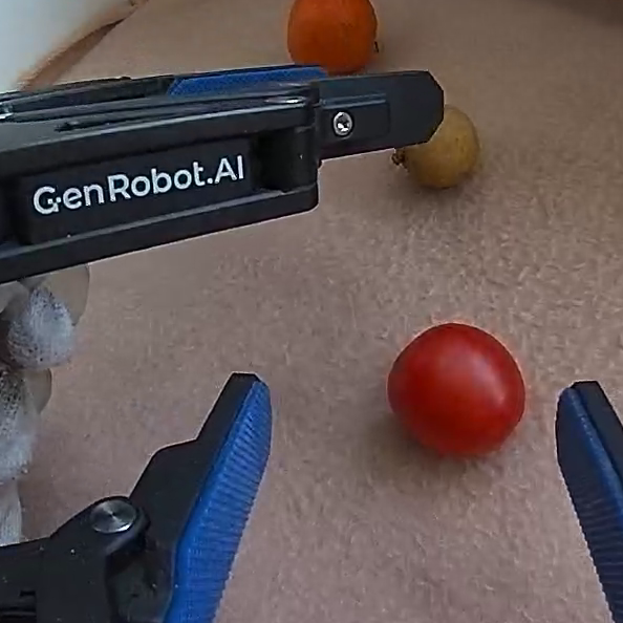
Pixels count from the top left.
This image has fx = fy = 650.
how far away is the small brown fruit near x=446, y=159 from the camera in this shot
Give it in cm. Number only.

20

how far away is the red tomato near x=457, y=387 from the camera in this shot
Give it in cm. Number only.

14

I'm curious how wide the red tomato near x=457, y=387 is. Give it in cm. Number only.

3

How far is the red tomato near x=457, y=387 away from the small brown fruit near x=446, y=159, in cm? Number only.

8

